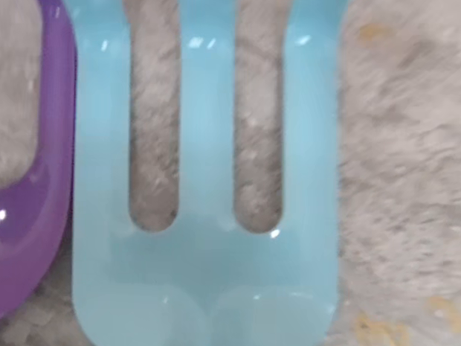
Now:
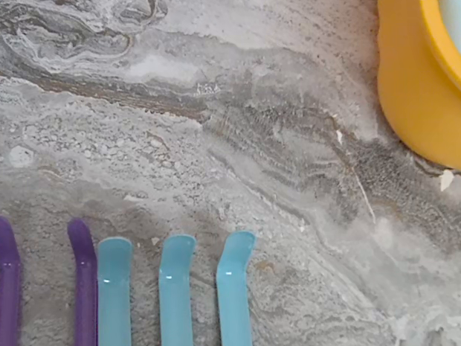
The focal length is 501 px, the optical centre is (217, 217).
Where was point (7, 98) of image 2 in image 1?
out of view
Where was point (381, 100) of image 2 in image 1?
out of view
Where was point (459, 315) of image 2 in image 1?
out of view
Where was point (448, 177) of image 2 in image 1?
out of view
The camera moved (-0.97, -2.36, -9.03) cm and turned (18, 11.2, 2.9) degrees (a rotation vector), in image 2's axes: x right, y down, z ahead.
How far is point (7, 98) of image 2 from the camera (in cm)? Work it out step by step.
Match in image 1: out of view, so can't triangulate
Depth ≈ 23.2 cm
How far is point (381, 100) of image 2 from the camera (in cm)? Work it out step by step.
Match in image 1: out of view, so can't triangulate
Depth ≈ 25.9 cm
